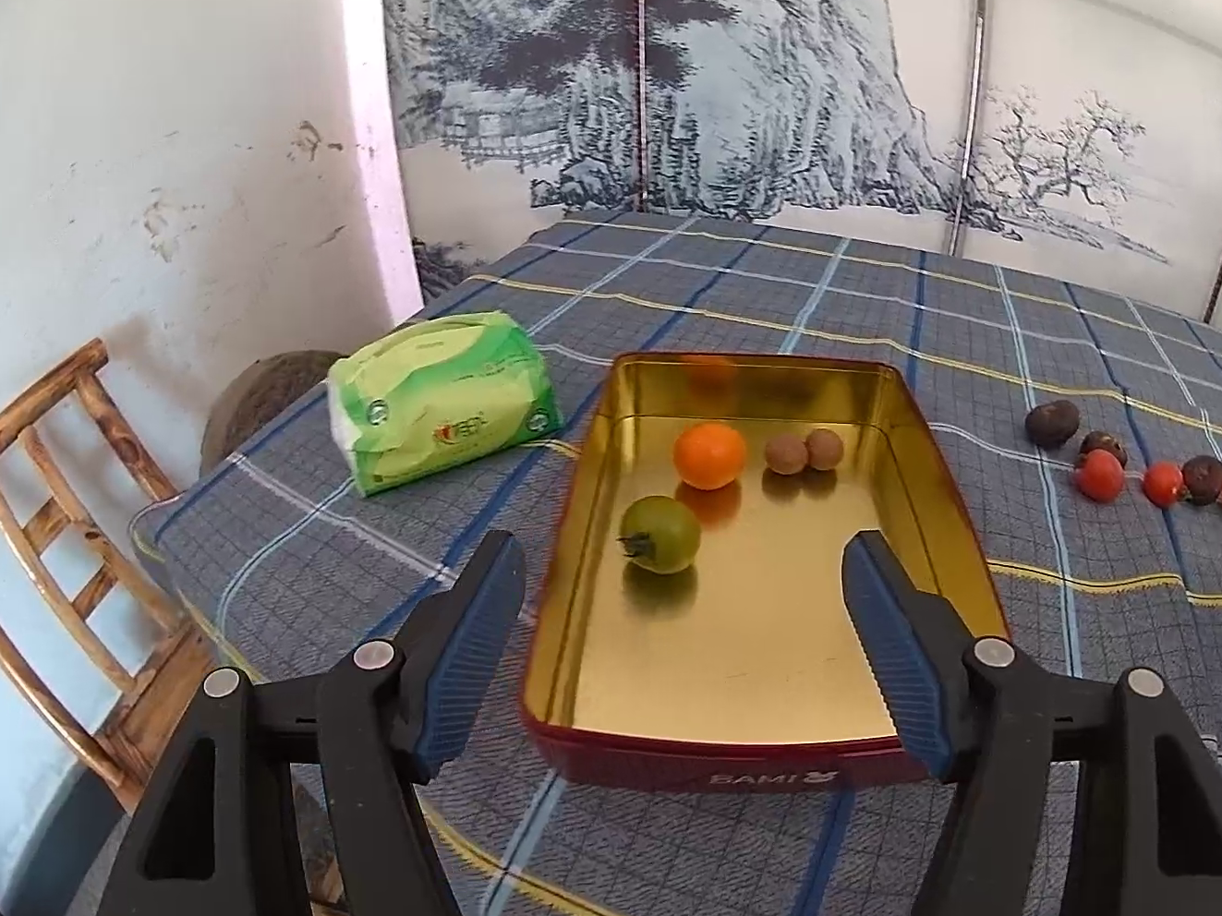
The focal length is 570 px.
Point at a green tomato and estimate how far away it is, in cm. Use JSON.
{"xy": [660, 534], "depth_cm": 24.9}
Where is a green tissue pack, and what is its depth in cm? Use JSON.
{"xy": [441, 414], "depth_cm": 30.1}
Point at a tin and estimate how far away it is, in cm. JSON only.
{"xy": [737, 766], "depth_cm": 15.4}
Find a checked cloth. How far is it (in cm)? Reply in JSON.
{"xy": [780, 282], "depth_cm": 57.4}
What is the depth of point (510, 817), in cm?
16.1
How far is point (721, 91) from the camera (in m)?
0.751
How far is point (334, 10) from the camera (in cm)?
72.2
